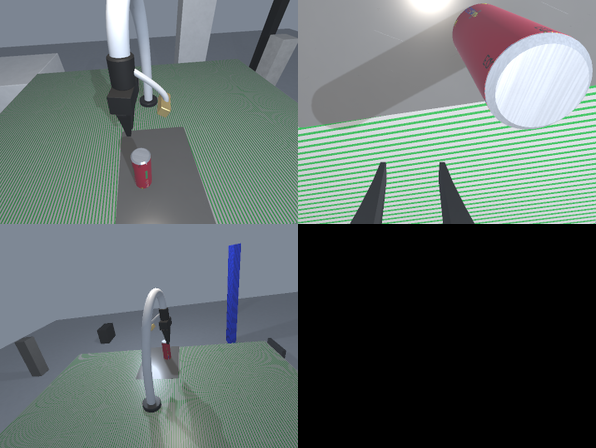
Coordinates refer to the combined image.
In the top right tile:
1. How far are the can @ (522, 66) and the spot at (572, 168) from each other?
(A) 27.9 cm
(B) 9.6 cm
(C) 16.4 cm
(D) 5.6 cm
(A)
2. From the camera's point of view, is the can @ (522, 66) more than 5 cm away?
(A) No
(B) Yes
(B)
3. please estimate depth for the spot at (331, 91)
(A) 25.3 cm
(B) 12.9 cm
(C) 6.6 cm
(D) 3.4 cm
(A)
